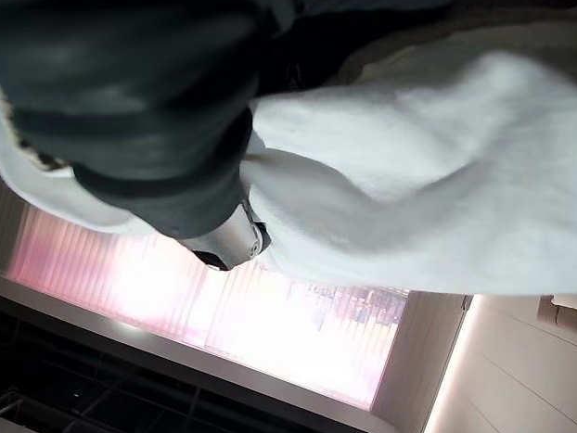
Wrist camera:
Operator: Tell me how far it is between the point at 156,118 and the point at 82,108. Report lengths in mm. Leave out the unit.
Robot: 24
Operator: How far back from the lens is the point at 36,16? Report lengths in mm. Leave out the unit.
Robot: 78
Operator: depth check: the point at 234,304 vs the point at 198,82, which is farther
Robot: point at 234,304
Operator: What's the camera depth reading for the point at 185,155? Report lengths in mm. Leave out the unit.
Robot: 122
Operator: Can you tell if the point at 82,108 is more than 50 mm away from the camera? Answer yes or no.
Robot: yes
